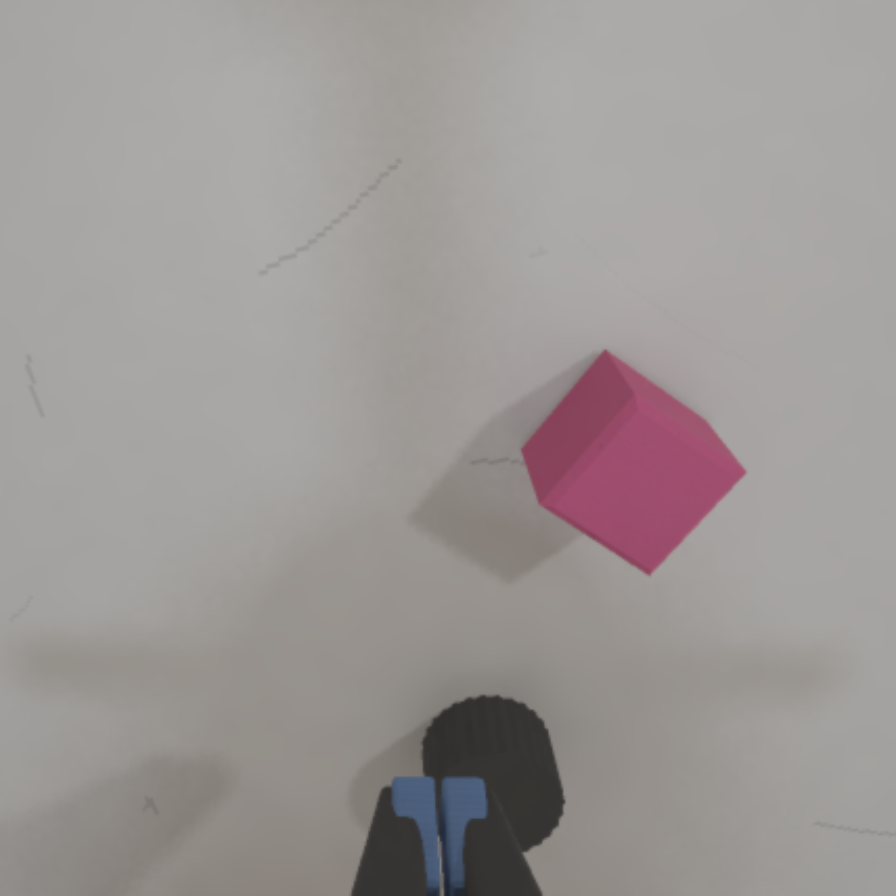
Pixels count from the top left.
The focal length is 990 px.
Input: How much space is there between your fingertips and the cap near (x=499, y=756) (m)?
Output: 0.035 metres.
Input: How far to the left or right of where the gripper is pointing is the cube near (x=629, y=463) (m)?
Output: Right 0.027 metres.
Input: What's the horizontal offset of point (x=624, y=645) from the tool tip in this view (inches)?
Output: Right 1.4 inches.
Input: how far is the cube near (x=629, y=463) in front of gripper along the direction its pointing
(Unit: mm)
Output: 21 millimetres.
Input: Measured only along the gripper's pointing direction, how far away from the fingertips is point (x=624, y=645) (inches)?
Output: 1.7 inches.
